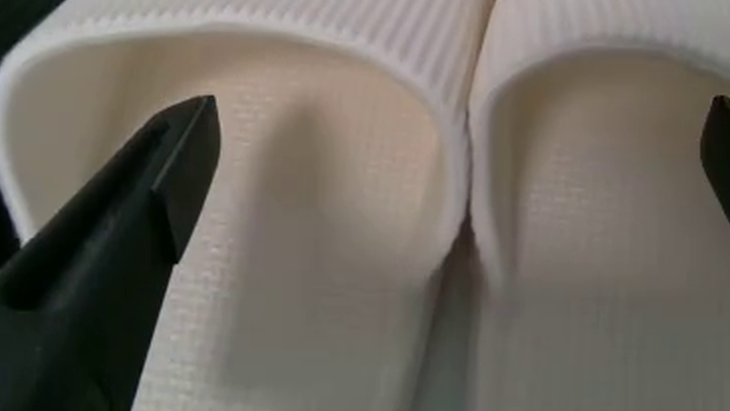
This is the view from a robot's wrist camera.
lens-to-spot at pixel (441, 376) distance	15.6 cm
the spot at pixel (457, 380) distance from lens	15.6 cm
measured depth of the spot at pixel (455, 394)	15.5 cm
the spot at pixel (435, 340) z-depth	15.9 cm
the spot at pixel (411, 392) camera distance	15.2 cm
